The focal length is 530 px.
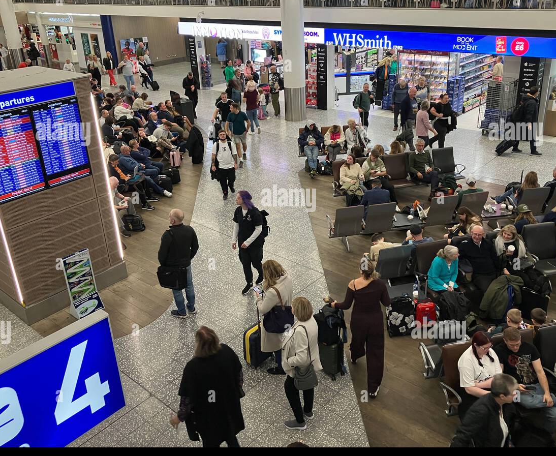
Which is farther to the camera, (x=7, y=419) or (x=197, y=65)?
(x=197, y=65)

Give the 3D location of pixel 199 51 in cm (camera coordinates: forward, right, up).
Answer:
(2404, -354, 799)

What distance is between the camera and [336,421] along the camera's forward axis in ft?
19.2

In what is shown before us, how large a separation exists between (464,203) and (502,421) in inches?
233

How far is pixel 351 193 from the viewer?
35.0ft

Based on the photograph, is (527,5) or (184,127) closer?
(527,5)

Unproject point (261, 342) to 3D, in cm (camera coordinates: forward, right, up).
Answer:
(624, -19, -134)

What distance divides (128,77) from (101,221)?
674 inches

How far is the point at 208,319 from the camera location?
308 inches

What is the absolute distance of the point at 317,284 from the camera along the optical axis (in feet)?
27.9

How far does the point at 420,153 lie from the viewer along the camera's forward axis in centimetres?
1146

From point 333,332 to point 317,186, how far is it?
706cm

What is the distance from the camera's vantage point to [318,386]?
6.39 m

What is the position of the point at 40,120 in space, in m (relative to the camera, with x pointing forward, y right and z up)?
(7.19, -3.18, 1.44)

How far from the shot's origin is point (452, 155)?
465 inches

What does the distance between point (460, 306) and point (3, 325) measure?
21.4 ft

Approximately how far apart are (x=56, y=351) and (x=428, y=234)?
906cm

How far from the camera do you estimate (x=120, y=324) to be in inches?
308

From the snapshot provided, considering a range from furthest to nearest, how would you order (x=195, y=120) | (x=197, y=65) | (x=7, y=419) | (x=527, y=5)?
(x=197, y=65) → (x=195, y=120) → (x=527, y=5) → (x=7, y=419)

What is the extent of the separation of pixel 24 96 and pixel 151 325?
3.53 meters

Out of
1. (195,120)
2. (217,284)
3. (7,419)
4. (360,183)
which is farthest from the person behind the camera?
(195,120)

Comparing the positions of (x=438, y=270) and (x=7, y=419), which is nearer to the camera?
(x=7, y=419)

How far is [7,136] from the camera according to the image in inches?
273
